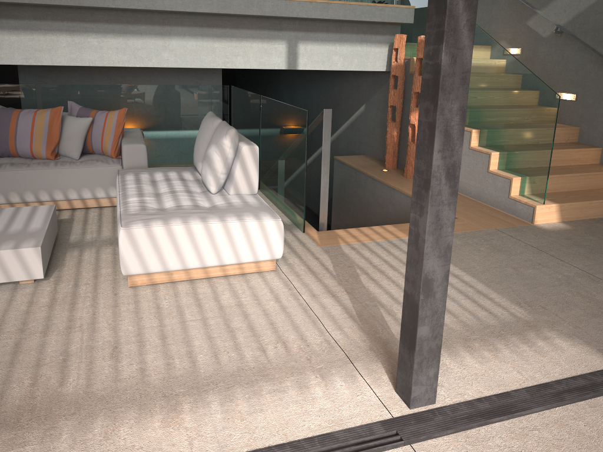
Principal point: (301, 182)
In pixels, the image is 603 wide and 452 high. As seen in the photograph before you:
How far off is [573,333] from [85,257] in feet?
10.00

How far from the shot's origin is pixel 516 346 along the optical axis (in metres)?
2.62

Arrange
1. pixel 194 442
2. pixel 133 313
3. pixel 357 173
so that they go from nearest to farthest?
1. pixel 194 442
2. pixel 133 313
3. pixel 357 173

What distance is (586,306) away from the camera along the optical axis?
306 cm

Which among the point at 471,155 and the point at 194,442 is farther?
the point at 471,155

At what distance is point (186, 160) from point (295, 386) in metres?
4.60

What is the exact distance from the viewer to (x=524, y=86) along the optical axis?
184 inches

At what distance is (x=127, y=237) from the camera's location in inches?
118

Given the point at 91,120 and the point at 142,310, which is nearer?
the point at 142,310

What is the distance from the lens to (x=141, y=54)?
5543mm

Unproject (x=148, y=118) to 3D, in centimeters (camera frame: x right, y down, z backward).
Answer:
(-183, -76, -622)

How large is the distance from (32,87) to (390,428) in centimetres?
536

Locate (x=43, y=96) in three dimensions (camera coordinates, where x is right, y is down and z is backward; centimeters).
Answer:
(-287, -96, -578)

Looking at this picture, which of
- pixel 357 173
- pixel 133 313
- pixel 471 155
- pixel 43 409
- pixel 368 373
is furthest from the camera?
pixel 357 173

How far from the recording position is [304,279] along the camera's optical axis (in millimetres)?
3317

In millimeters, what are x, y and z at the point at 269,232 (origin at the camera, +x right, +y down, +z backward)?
(-199, 319, -3290)

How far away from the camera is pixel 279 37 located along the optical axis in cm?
600

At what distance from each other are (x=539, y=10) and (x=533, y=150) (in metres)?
2.39

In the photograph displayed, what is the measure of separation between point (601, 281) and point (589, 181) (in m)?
1.98

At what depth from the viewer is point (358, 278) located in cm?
336

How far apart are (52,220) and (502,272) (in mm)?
3124

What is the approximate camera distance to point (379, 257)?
12.2 feet

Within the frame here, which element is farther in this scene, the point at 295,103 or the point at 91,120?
the point at 295,103
